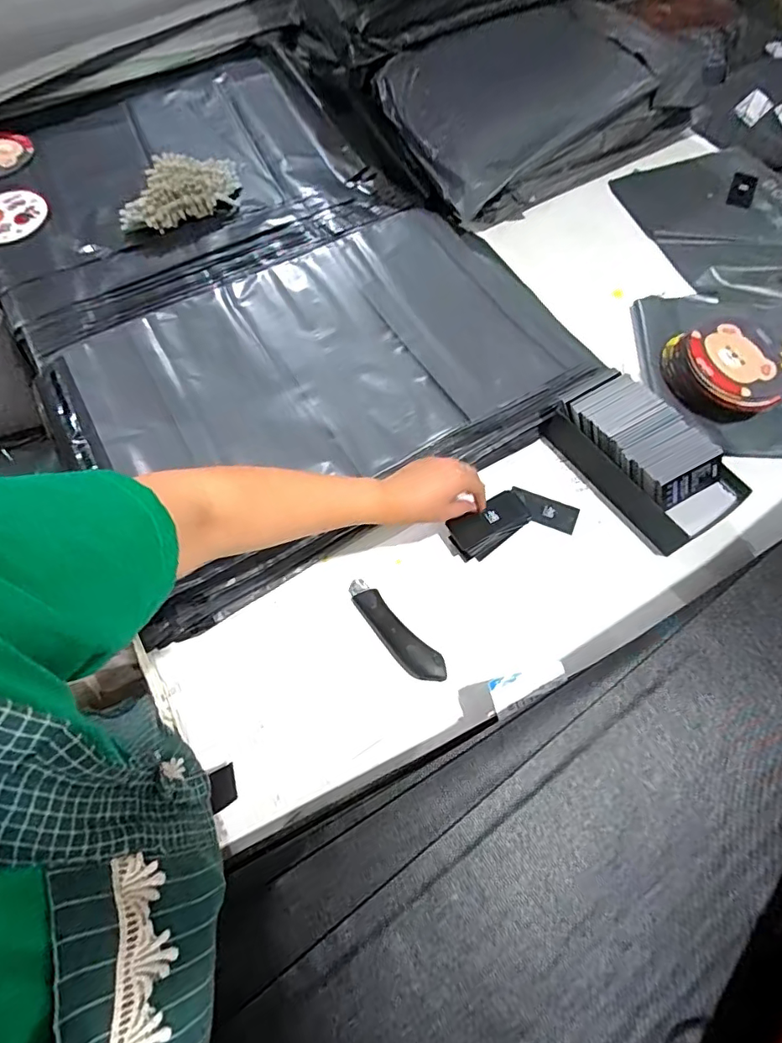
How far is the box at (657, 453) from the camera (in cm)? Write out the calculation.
Edges: (578, 387), (713, 526)
Physical size parallel to the image plane ≈ 24.0 cm
Size in pixels = sqrt((713 - 578)^2 + (526 - 387)^2) = 194 px
Focal length ≈ 520 px
Distance from the camera = focal length * physical size / size in pixels = 520 * 24.0 / 194 = 64.3 cm
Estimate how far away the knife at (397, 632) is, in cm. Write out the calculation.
Edges: (349, 585), (443, 681)
Physical size parallel to the image plane ≈ 15.3 cm
Size in pixels = sqrt((443 - 349)^2 + (681 - 585)^2) = 134 px
Distance from the camera = focal length * physical size / size in pixels = 520 * 15.3 / 134 = 59.4 cm
